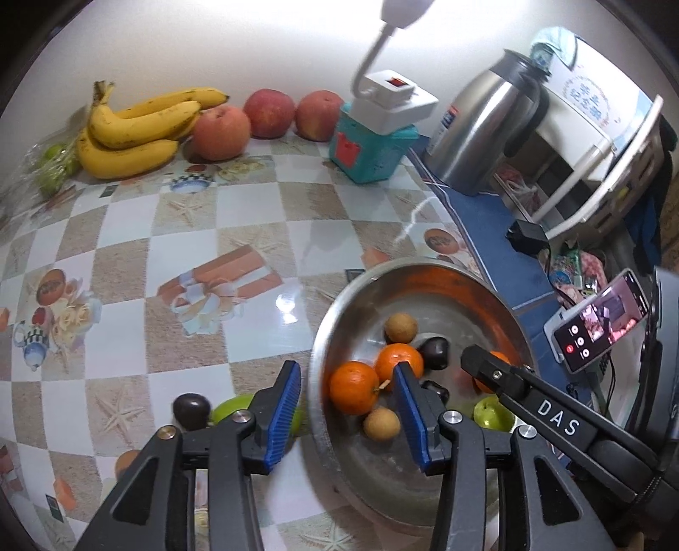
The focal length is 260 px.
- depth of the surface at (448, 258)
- Somewhere near 284 mm.
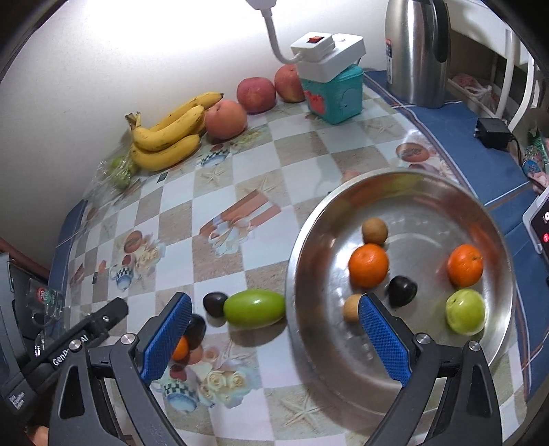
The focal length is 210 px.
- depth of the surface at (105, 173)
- Somewhere near 424 mm.
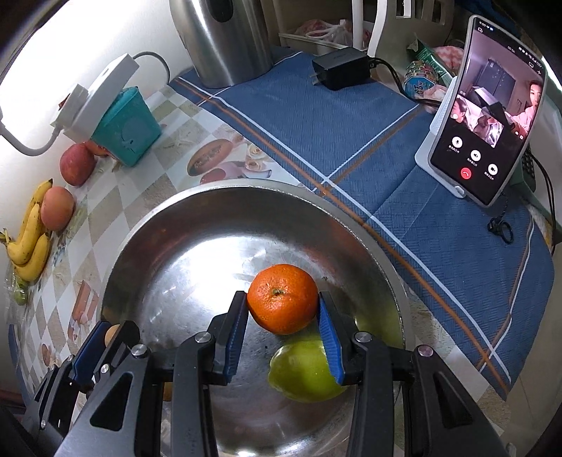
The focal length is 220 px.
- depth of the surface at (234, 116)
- Somewhere near 218 mm.
